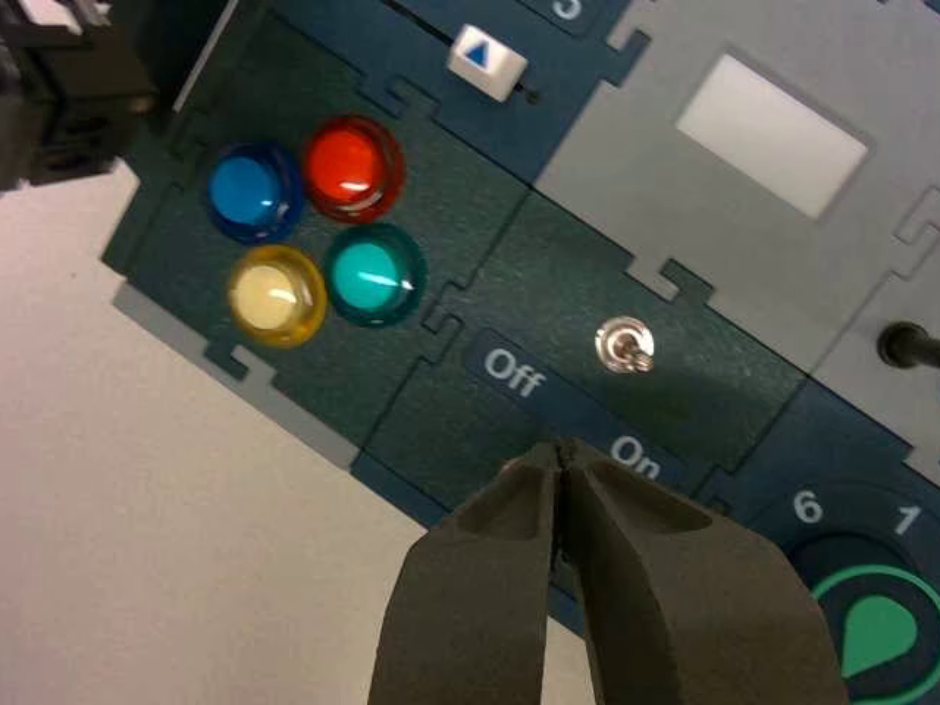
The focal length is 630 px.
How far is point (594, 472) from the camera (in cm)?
11.5
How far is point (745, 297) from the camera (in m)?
0.187
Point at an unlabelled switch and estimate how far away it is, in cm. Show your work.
Position in the image: (624, 344)
Edge pixels: (595, 345), (654, 345)
Apparent span = 654 − 595 = 59 px
Physical span ≈ 1.8 cm
Depth = focal length × physical span / apparent span = 630 × 1.8 / 59 = 19.2 cm
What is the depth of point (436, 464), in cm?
20.4
